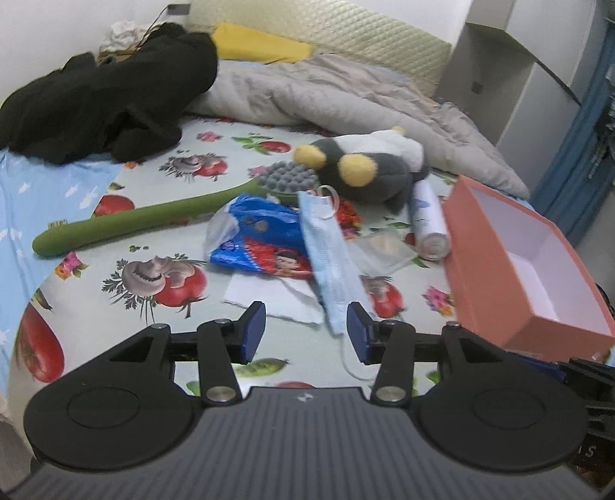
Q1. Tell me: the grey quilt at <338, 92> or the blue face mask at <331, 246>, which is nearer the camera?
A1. blue face mask

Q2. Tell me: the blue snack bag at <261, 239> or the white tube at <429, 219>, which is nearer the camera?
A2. blue snack bag

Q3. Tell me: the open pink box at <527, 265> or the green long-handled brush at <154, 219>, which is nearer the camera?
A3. green long-handled brush

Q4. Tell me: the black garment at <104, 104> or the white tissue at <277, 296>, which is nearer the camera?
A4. white tissue

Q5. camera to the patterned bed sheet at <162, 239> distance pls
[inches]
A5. 13.4

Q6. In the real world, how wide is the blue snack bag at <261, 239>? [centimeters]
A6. 12.1

